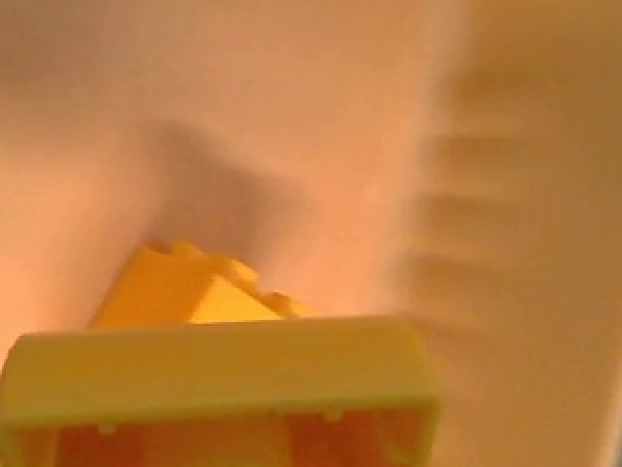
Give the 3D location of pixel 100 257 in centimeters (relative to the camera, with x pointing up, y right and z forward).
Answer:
(-0.5, -4.4, 16.3)

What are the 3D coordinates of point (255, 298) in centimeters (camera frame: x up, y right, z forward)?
(-1.2, -1.0, 14.9)

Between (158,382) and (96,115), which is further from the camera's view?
(96,115)

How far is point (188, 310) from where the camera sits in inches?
5.68

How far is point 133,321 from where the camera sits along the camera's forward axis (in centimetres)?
15.5

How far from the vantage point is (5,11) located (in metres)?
0.145

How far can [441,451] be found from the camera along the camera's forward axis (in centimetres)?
19.2

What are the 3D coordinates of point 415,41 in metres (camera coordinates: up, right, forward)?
(0.048, 0.025, 0.204)

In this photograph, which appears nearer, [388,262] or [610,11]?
[610,11]

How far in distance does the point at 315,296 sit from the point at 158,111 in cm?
6.1

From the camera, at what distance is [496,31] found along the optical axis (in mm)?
201

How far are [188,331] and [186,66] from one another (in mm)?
119

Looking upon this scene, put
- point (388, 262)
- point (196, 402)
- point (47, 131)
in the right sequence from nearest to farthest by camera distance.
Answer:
point (196, 402) → point (47, 131) → point (388, 262)

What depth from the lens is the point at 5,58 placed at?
0.146 metres

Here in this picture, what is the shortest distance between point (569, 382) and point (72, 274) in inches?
4.18

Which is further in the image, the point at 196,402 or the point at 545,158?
the point at 545,158

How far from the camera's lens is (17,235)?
5.99 inches

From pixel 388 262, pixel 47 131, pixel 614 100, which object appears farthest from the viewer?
pixel 388 262

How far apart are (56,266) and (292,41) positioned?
7.4 centimetres

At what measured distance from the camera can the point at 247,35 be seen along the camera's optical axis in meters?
0.177

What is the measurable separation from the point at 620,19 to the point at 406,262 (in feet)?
0.242

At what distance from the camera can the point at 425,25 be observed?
0.670ft
